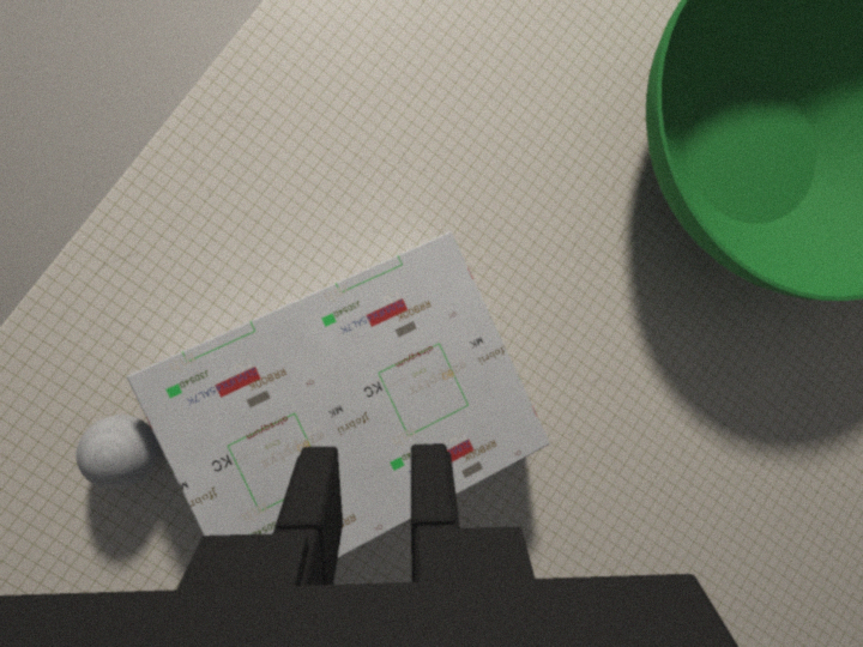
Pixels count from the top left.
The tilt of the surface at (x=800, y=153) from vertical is 90 deg.
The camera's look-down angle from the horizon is 80 deg.
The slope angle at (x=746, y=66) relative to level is 30 deg.
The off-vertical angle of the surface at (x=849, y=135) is 56 deg.
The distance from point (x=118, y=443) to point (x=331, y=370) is 4.9 inches.
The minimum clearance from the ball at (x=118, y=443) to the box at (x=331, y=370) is 0.4 inches.
